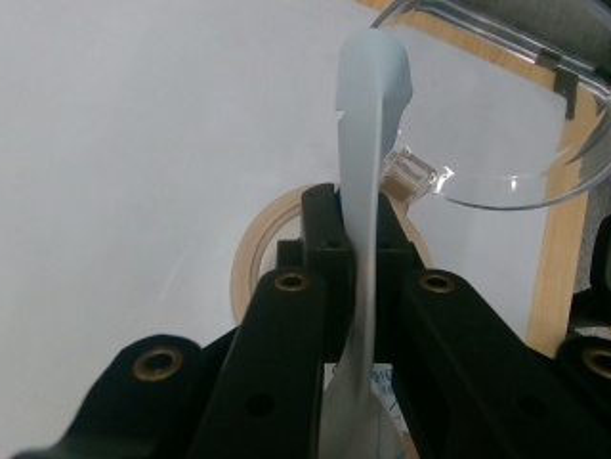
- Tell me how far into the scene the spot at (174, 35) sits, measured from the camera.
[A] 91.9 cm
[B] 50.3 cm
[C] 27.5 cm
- C
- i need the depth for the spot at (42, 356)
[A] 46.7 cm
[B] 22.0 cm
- B
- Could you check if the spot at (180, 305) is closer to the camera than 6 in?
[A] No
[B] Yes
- A
